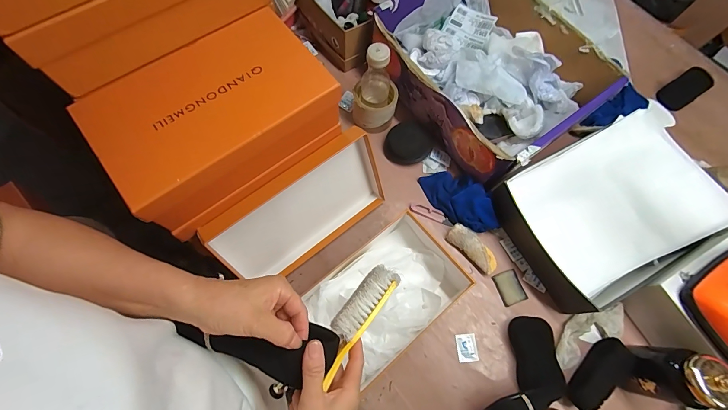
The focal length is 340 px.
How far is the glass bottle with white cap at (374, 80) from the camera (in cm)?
65.2
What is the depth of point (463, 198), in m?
0.625
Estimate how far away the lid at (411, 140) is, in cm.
70.5
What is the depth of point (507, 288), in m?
0.621
